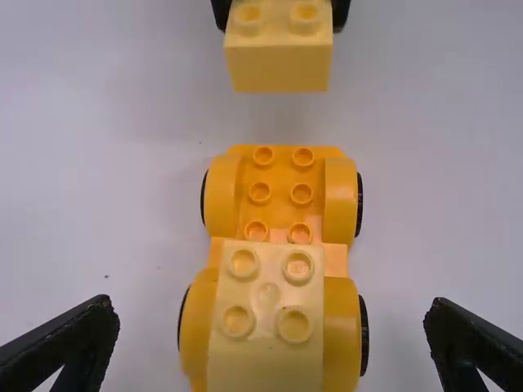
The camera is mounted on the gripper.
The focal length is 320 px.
(1) Say the depth of the held block seen at (279,66).
Solution: Close to 9.6cm.
(2) Distance and direction, both horizontal and vertical, from the gripper's aim to the held block seen at (279,66)?
Solution: 0.3cm right and 6.6cm up, then it's aligned.
(3) How do I reposition the tool tip sideways and up or down so it's aimed at the pale yellow block seen at (267,359)?
Solution: 0.1cm left and 0.5cm down in the gripper frame.
